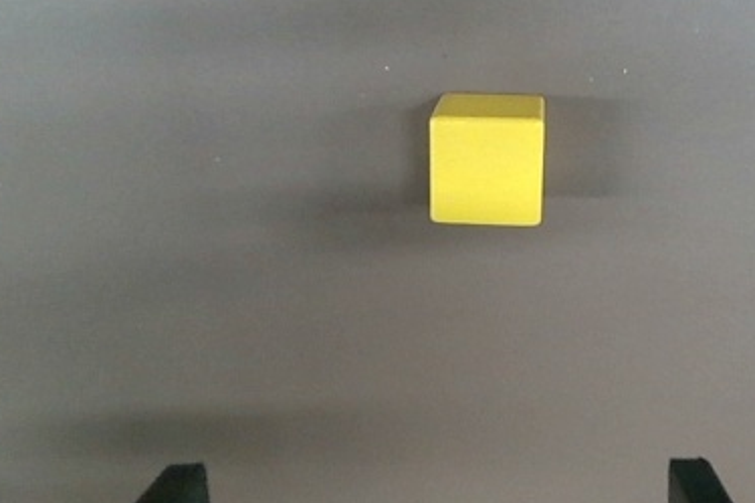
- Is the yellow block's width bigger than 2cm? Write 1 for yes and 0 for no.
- 1
